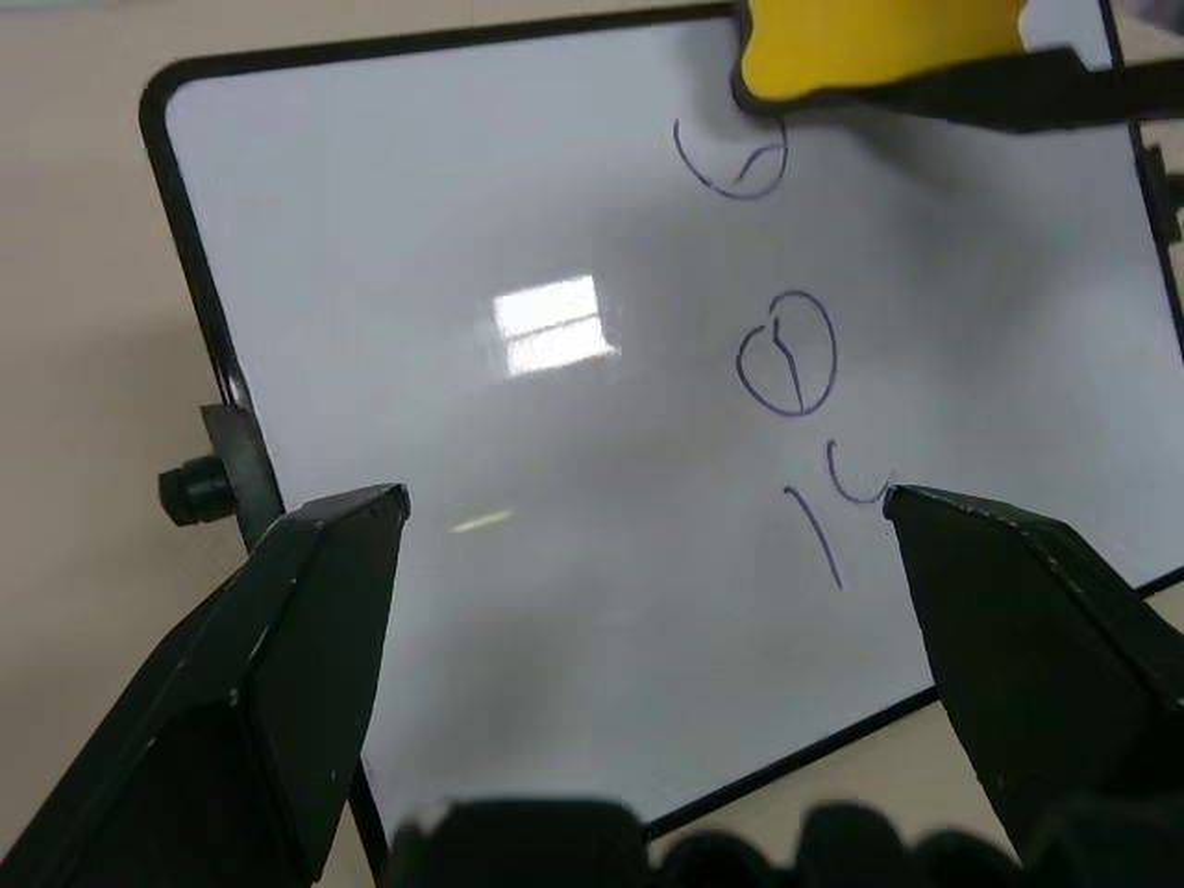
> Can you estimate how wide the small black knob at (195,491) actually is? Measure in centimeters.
1.3 cm
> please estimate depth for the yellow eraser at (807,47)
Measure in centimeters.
17.2 cm
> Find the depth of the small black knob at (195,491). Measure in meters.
0.144 m
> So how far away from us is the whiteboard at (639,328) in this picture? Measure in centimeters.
18.1 cm
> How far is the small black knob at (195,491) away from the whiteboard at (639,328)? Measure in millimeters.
105 mm
